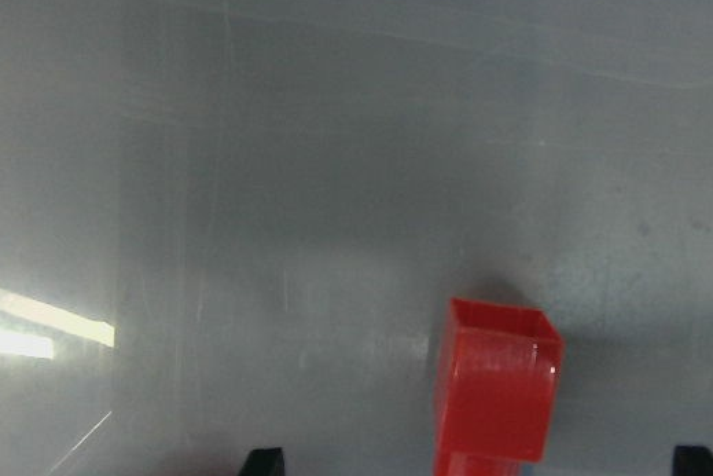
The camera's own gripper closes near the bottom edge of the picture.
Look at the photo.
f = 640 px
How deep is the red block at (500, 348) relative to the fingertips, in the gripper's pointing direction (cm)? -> ~2.1 centimetres
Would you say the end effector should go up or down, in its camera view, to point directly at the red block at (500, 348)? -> Up
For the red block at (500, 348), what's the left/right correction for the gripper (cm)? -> Right: 0.7 centimetres
